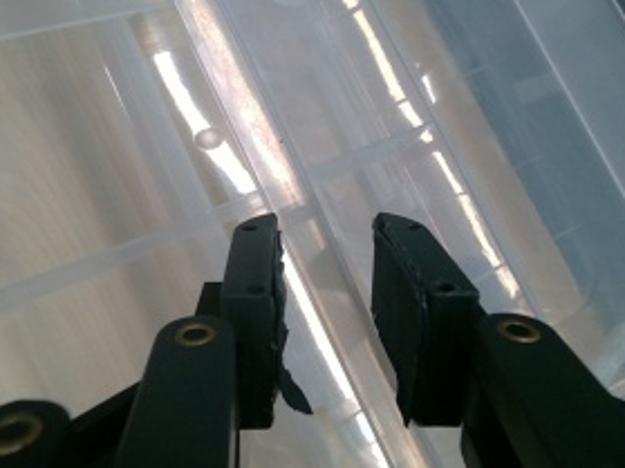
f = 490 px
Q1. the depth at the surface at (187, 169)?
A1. 28.1 centimeters.

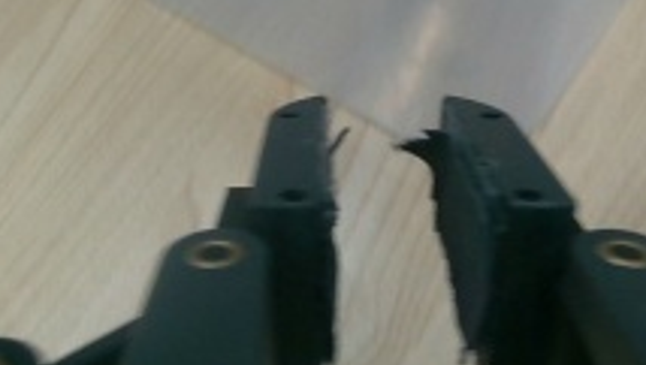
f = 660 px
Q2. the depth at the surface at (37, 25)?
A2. 24.6 centimeters.

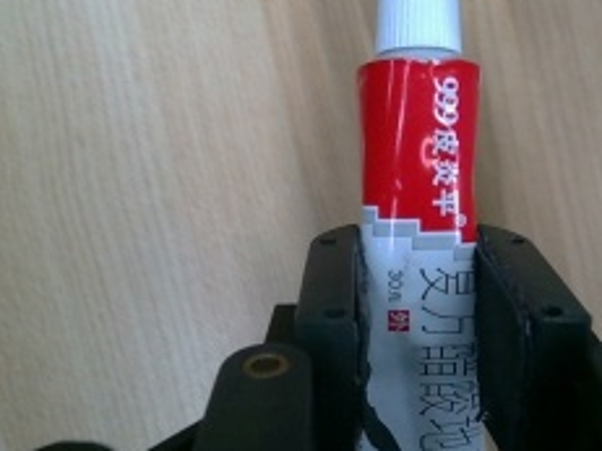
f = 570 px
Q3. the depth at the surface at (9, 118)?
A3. 13.7 centimeters.

